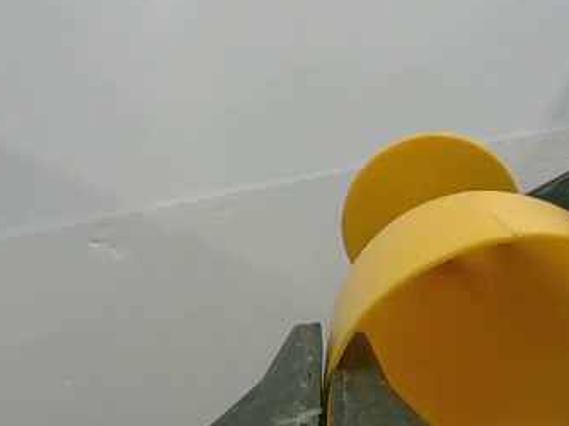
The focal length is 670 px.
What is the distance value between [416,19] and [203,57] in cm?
23.9

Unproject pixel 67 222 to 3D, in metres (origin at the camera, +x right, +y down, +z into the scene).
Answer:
(-0.208, 0.010, 0.661)

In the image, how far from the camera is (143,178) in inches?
26.74

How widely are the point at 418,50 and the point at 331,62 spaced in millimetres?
101

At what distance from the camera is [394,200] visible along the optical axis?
265mm

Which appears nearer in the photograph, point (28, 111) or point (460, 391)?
point (460, 391)

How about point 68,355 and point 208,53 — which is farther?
point 208,53

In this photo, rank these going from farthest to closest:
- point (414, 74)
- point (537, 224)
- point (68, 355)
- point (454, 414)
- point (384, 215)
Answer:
point (414, 74)
point (68, 355)
point (384, 215)
point (454, 414)
point (537, 224)

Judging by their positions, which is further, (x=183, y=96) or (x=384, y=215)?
(x=183, y=96)

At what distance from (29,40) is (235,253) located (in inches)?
11.27

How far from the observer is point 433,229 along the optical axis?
13.1 cm

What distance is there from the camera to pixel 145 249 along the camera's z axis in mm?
669

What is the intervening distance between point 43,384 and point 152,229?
0.179 meters

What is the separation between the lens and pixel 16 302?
25.30 inches

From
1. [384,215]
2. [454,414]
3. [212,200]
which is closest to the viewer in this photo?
[454,414]

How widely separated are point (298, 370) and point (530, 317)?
3.06 inches

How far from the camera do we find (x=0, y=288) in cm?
64.2

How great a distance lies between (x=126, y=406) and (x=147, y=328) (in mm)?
77

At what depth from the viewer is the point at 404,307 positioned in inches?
6.78

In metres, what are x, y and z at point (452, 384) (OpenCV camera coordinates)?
(0.043, 0.044, 0.167)

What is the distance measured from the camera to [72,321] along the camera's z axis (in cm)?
64.8

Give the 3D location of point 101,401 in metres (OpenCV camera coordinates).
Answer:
(-0.175, 0.181, 0.640)

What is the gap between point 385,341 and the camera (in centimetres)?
16.7
